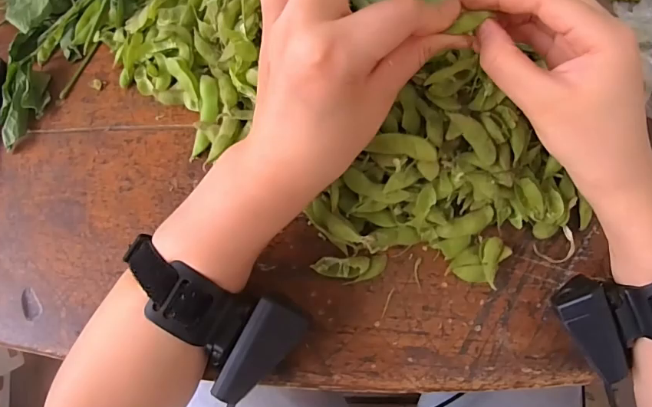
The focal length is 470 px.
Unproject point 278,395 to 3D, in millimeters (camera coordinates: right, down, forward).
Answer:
(-53, 205, 475)

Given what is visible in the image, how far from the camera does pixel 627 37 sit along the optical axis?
17.9 centimetres

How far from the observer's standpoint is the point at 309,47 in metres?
0.190

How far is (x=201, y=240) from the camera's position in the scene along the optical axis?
23.3 cm

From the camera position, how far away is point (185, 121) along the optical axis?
1.116ft

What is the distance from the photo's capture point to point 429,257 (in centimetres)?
29.9

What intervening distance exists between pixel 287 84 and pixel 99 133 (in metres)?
0.215

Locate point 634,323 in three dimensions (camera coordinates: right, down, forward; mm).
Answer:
(184, 71, 232)

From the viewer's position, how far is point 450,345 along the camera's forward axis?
28.1 centimetres

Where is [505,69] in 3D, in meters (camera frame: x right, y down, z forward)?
(0.086, -0.066, 0.212)

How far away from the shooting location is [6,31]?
0.407 metres

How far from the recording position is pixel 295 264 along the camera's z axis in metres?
0.302

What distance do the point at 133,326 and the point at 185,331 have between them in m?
0.029

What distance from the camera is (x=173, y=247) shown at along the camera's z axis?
0.789 feet
